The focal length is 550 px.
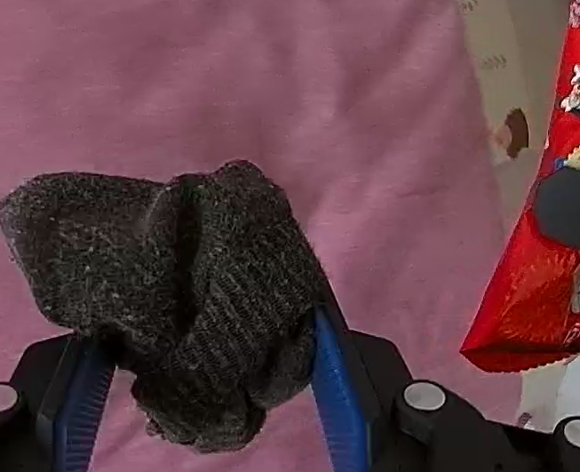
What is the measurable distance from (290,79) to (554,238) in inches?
6.23

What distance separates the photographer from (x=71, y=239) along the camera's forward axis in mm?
98

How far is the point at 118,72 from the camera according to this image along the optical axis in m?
0.20

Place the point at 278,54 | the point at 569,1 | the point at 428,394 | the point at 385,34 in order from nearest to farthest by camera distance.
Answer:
the point at 428,394, the point at 278,54, the point at 385,34, the point at 569,1

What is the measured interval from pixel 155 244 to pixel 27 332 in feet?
0.42

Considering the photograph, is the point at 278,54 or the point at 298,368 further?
the point at 278,54

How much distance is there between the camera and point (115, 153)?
205mm

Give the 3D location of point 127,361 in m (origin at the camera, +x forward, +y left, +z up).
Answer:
(0.098, 0.030, -0.024)

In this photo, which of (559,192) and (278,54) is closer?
(559,192)

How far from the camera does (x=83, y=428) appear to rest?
0.08 metres

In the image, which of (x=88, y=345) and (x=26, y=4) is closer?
(x=88, y=345)

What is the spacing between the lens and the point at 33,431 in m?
0.07

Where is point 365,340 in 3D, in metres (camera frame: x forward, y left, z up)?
(0.101, -0.014, -0.020)

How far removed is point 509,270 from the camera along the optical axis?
0.440 feet

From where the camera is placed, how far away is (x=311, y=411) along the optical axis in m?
0.26

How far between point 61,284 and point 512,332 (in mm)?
109

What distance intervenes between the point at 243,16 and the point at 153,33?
4.6 cm

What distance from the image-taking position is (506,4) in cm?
115.9

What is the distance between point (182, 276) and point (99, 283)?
1.5 cm

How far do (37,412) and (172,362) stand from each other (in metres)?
0.03

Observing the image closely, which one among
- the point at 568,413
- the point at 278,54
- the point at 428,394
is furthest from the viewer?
the point at 568,413

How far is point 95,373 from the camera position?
91 millimetres

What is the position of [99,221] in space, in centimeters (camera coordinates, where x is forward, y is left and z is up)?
(10.0, 3.6, 0.2)
